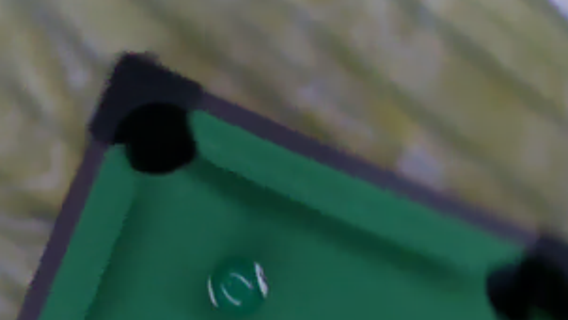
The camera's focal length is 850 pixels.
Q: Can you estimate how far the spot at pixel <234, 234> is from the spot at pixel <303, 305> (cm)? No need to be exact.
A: That's roughly 5 cm.
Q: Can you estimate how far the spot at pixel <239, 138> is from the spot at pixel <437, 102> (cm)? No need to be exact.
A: That's roughly 12 cm.
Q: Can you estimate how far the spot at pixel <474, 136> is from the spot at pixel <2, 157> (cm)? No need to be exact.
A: That's roughly 24 cm.
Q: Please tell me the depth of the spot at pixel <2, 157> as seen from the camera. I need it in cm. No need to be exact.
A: About 43 cm from the camera.
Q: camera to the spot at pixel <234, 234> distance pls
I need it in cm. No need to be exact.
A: 39 cm.
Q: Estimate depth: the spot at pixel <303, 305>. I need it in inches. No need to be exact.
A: About 16 in.
